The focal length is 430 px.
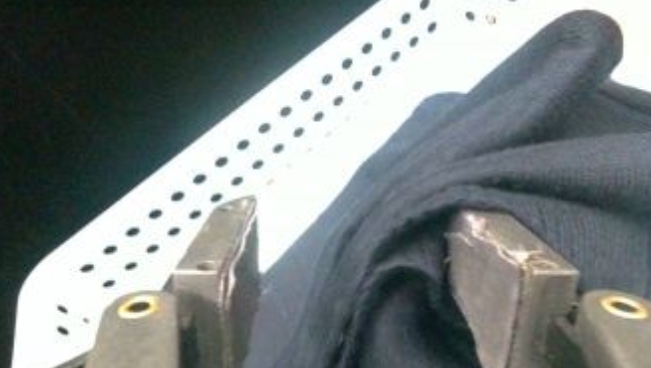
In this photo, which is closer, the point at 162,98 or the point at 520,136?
the point at 520,136

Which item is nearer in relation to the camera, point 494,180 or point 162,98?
point 494,180

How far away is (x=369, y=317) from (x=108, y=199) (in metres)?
0.99

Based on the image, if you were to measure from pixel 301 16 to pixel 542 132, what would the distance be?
37.35 inches

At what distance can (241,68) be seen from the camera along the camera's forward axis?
0.99 m

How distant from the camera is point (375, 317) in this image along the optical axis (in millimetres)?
99

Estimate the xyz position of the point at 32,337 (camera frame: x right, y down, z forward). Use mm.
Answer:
(-129, 67, 183)

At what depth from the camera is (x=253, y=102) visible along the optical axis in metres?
0.23

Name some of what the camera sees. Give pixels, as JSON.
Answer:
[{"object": "garment", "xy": [530, 150]}]

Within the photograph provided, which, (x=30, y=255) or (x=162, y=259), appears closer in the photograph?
(x=162, y=259)

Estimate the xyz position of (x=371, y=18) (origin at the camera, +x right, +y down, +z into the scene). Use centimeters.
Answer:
(2.6, -9.4, 25.1)

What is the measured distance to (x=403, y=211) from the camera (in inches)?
4.09

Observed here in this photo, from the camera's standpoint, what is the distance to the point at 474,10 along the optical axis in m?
0.26

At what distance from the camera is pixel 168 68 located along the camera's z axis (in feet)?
2.97

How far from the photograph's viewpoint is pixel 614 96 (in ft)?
0.57

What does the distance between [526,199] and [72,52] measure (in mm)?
908

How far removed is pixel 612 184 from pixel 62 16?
909 mm

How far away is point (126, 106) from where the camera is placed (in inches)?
35.11
